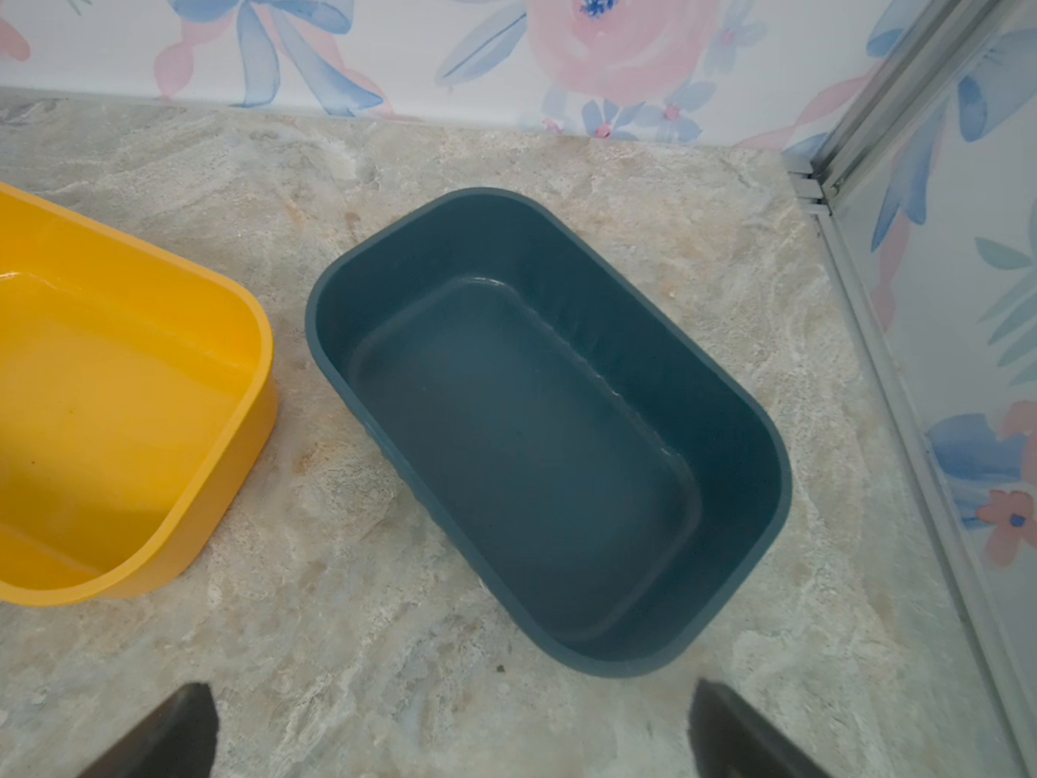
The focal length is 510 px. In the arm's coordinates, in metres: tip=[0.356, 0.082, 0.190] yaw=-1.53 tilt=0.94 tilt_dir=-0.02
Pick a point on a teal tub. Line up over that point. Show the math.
Teal tub: at (780, 453)
Going straight down, the gripper lands at: (424, 705)
Offset right in the image: about 0.171 m
Offset up in the image: about 0.100 m
Image right, in the arm's axes = (cos(yaw), sin(yaw)) = (cos(-1.53), sin(-1.53)) = (0.041, -0.999)
Image up, in the arm's axes = (-sin(yaw), cos(yaw)) = (0.999, 0.041)
Move = offset right * image right + offset up * image up = 0.171 * (0.041, -0.999) + 0.100 * (0.999, 0.041) = (0.107, -0.167) m
New position = tip + move = (0.356, 0.082) + (0.107, -0.167) = (0.463, -0.085) m
Distance to move = sqrt(0.107^2 + (-0.167)^2) = 0.198 m
Already lined up (within 0.02 m)? 0.198 >= 0.02, so no
